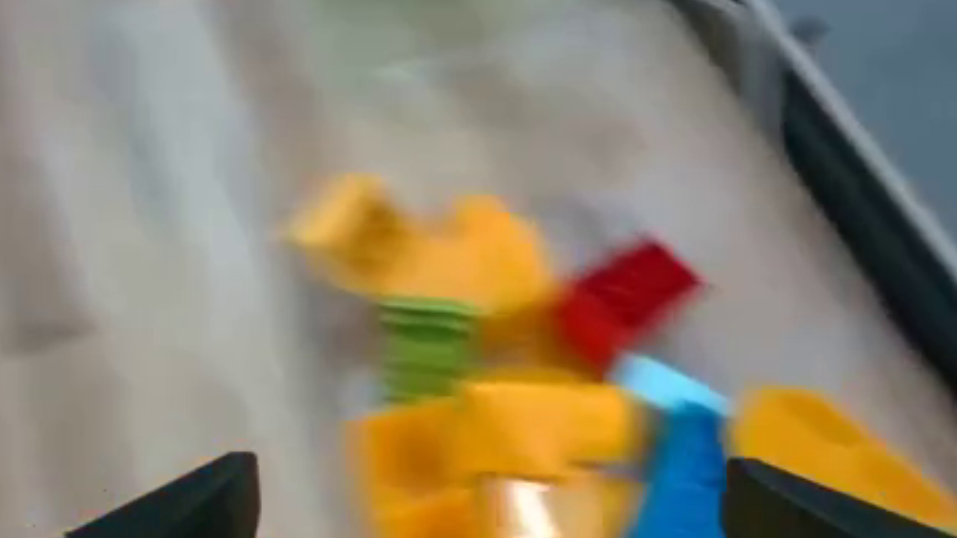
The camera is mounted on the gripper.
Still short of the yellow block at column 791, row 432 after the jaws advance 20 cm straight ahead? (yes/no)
no
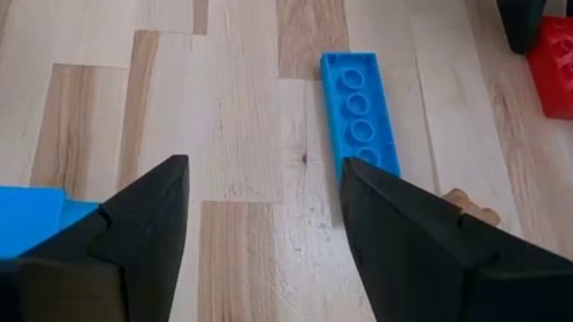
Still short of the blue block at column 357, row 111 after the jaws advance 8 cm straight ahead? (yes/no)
yes
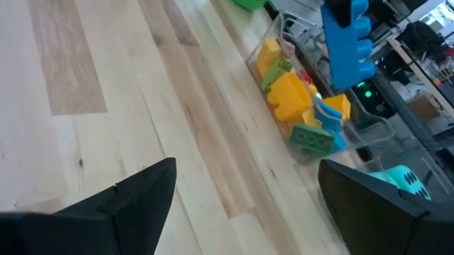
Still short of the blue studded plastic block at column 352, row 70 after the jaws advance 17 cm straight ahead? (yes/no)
yes
